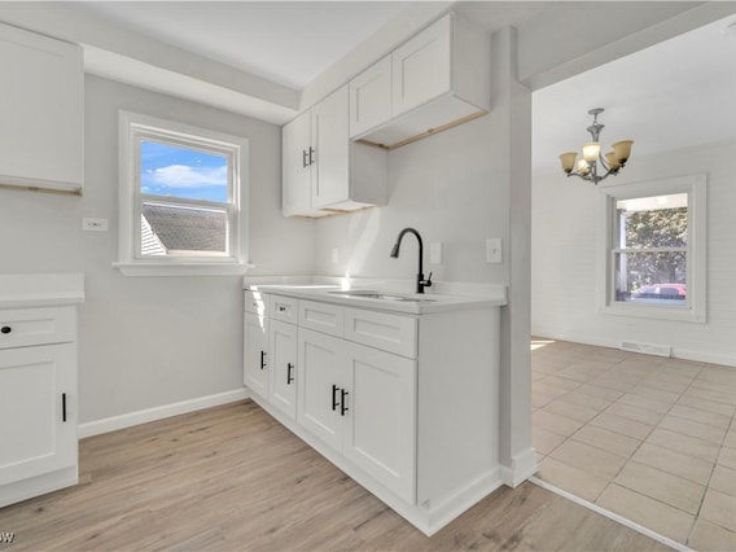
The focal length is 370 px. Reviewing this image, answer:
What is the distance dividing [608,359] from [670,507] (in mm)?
2948

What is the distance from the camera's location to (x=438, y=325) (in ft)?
5.13

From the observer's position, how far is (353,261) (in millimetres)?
2896

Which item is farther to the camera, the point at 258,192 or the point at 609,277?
the point at 609,277

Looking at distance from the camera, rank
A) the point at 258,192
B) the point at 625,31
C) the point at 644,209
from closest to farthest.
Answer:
the point at 625,31 → the point at 258,192 → the point at 644,209

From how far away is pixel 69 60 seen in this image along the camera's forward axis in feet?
6.38

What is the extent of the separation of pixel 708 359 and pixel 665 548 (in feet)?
12.5

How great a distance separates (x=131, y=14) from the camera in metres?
1.99

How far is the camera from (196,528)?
153 centimetres

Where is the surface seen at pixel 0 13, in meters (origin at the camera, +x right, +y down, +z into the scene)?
(-1.83, -1.31, 1.77)

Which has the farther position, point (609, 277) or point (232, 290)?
point (609, 277)

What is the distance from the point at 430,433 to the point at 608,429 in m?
1.70

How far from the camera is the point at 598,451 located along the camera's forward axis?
221 cm

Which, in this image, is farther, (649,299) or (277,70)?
(649,299)

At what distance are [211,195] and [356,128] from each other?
130 centimetres

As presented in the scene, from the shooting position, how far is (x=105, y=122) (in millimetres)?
2340

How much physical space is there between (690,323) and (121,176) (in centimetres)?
582

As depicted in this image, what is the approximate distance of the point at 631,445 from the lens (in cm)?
230

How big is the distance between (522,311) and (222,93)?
243 cm

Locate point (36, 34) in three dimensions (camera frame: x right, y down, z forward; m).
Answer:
(-1.73, -1.26, 1.86)

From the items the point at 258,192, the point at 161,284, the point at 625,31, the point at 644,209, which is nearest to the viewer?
the point at 625,31

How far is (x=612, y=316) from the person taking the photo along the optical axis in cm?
493

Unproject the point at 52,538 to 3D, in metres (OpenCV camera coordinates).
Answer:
(-1.29, 1.07, 1.45)
